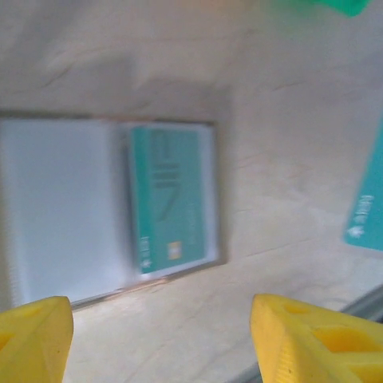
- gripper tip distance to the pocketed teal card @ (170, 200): 0.108 m
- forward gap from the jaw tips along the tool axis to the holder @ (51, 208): 0.076 m
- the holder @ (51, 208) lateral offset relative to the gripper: 0.056 m to the left
